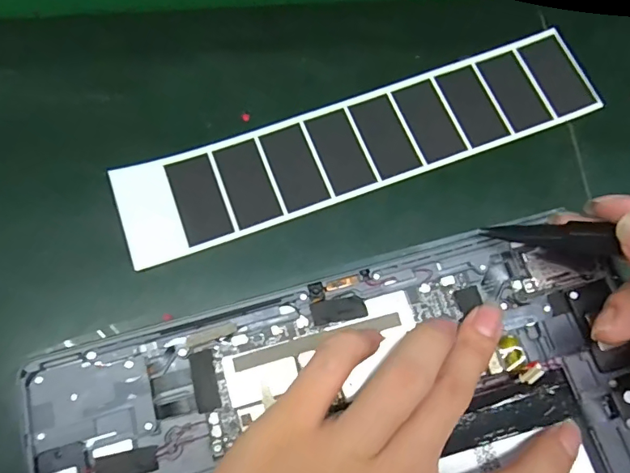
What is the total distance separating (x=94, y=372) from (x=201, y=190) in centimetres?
10.4

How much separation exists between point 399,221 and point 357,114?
2.67 inches

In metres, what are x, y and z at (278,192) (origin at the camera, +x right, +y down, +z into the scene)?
(-0.020, -0.024, 0.255)

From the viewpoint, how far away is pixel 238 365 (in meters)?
0.202

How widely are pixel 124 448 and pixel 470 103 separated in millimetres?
246

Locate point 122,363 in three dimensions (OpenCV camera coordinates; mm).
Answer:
(-81, 54, 201)

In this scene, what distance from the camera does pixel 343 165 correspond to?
25.8 cm

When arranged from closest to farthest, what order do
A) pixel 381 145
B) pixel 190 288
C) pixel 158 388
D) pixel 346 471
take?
pixel 346 471, pixel 158 388, pixel 190 288, pixel 381 145

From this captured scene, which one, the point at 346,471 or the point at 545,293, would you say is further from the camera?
the point at 545,293

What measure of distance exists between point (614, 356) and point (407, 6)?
0.219 meters

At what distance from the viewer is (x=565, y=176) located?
255 mm

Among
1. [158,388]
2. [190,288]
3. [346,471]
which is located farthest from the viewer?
[190,288]

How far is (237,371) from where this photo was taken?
0.660ft

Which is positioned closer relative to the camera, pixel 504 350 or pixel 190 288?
pixel 504 350

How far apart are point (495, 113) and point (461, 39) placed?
51mm

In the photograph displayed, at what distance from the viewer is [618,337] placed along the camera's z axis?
18.1 cm

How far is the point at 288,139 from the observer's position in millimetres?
265

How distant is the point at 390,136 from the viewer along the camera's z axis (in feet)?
0.869

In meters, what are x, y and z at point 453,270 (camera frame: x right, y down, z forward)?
(0.063, 0.016, 0.216)

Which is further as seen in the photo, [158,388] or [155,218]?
[155,218]

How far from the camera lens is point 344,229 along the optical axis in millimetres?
249

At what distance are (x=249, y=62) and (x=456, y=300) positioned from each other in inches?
7.01

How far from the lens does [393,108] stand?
0.888 ft
